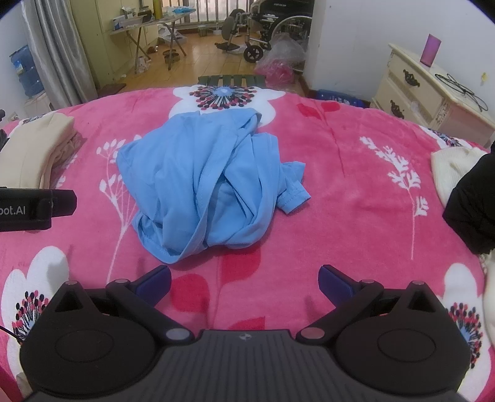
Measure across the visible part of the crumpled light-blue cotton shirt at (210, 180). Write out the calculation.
Physical size ≈ 18.1 cm
Opposite edges: (134, 201), (281, 162)
Size in the image = sqrt((281 - 134)^2 + (201 - 162)^2) = 152 px
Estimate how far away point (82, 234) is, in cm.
26.2
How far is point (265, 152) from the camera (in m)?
0.267
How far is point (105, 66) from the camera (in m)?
1.291
